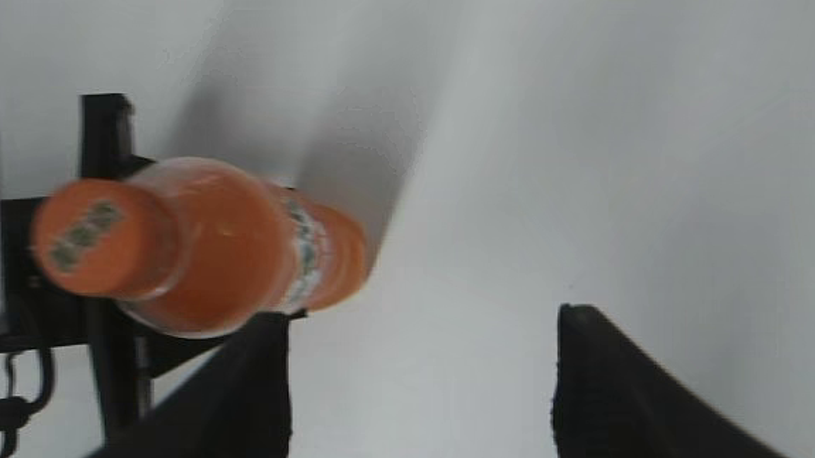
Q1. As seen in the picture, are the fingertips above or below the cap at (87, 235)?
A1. In the picture, the fingertips are below the cap at (87, 235).

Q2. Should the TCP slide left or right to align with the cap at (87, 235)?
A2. With respect to the fingers, the cap at (87, 235) is located on the left.

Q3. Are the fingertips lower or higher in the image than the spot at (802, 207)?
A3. In the image, the fingertips appear lower than the spot at (802, 207).

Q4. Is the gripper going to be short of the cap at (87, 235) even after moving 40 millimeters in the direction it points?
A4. Yes

